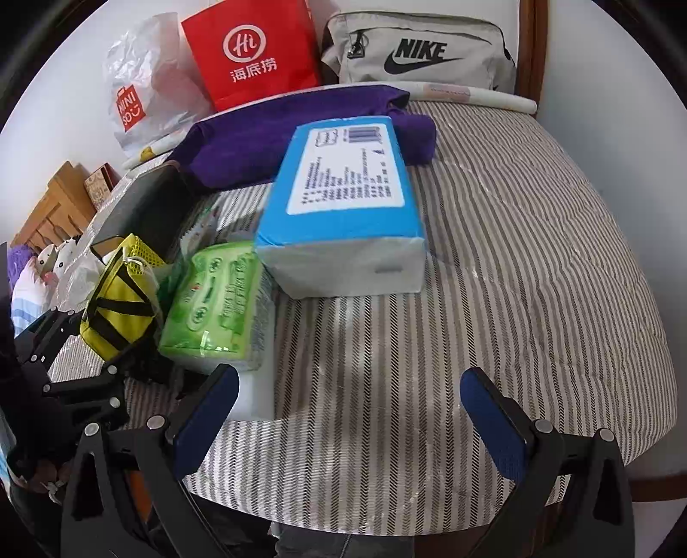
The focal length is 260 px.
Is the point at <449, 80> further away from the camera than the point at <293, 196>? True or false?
True.
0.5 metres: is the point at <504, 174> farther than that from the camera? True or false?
False.
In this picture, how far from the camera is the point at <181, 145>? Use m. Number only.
0.32
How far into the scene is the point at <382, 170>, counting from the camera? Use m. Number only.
0.15
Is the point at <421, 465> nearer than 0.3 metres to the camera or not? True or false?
True.
